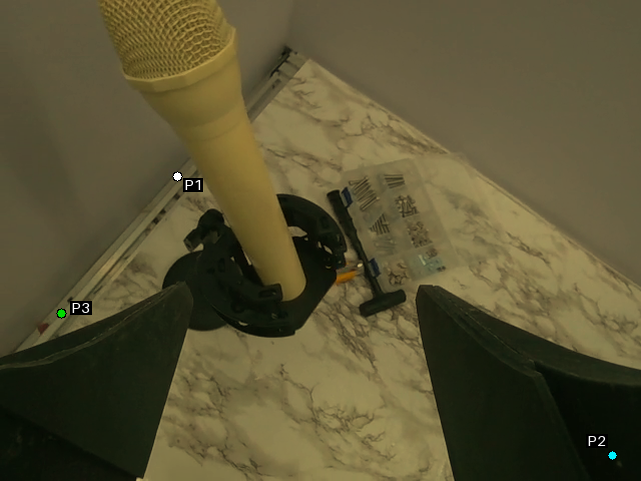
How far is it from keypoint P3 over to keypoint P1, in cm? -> It's about 24.1 centimeters.
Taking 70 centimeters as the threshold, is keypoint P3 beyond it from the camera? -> no
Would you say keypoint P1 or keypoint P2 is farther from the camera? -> Looks like keypoint P1.
